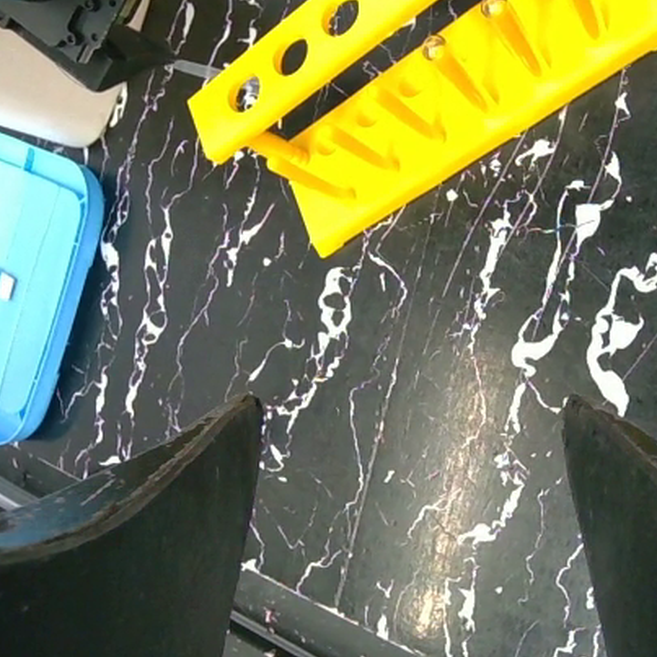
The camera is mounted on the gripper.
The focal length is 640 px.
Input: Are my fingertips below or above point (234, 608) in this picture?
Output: above
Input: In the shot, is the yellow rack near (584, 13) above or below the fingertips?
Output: above
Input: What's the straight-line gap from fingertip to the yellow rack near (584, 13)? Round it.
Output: 9 in
